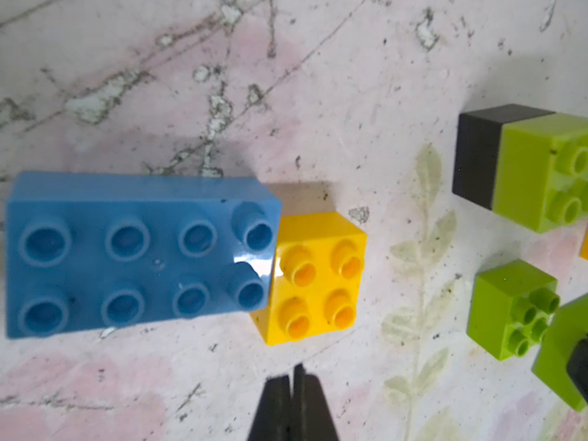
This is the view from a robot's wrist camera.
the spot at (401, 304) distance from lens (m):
0.177
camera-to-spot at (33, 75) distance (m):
0.092
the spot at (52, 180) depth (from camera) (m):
0.096
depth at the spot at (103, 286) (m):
0.098
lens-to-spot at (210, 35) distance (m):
0.105
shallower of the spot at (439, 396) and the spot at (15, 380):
spot at (15, 380)
